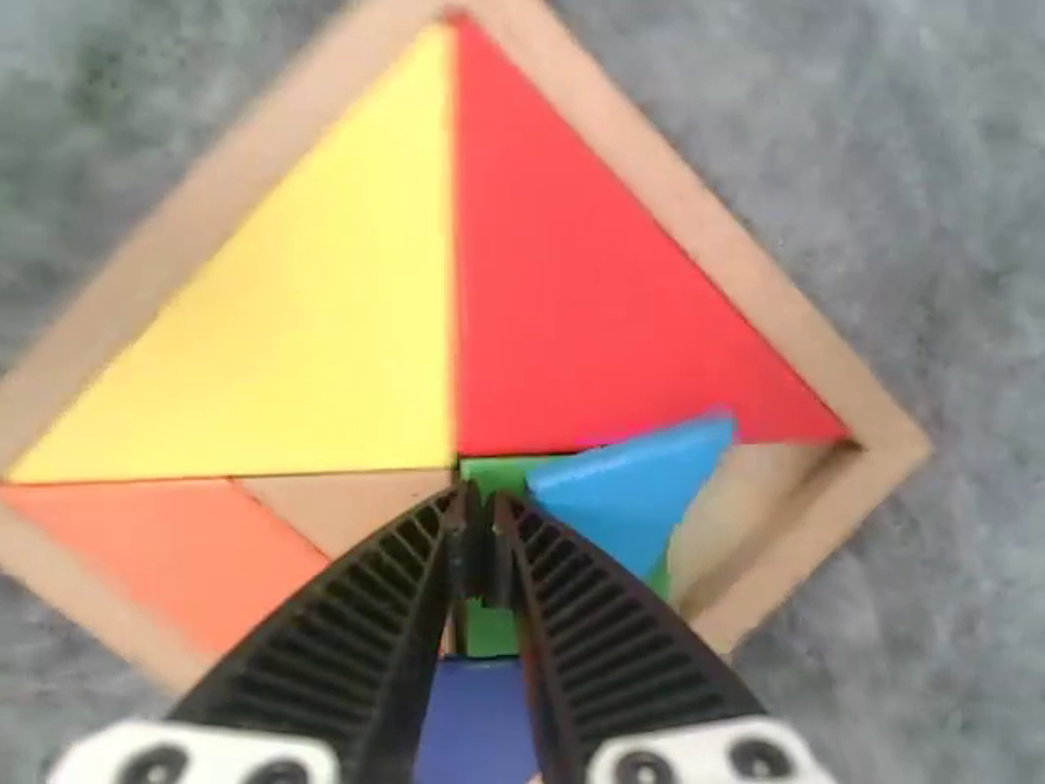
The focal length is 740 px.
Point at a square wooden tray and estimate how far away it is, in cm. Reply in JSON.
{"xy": [880, 441], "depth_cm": 13.6}
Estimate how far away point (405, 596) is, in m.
0.10
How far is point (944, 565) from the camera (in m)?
0.15
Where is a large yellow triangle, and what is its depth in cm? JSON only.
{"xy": [309, 343], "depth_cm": 12.3}
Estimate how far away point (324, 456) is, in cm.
12.6
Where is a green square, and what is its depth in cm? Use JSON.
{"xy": [492, 477], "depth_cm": 12.9}
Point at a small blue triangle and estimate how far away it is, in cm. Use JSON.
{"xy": [631, 481], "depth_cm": 12.8}
